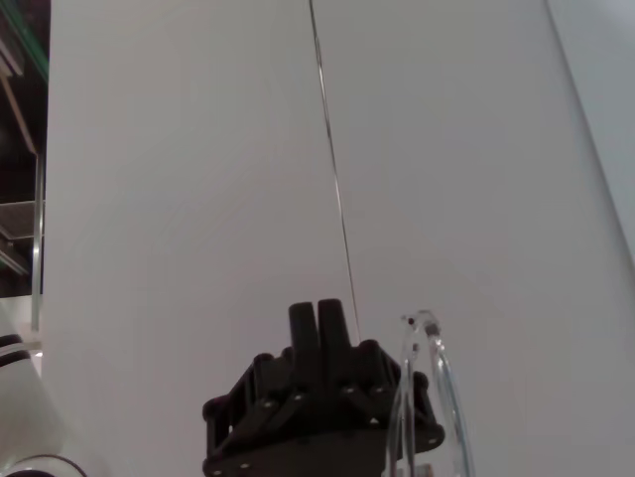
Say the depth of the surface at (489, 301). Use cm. 75.9 centimeters
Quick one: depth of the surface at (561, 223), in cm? 78.1 centimeters
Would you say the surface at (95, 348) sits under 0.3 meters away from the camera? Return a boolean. false
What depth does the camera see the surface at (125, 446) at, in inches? 27.6 inches
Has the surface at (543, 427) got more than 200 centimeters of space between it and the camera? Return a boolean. false
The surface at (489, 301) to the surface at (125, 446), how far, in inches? 18.5 inches
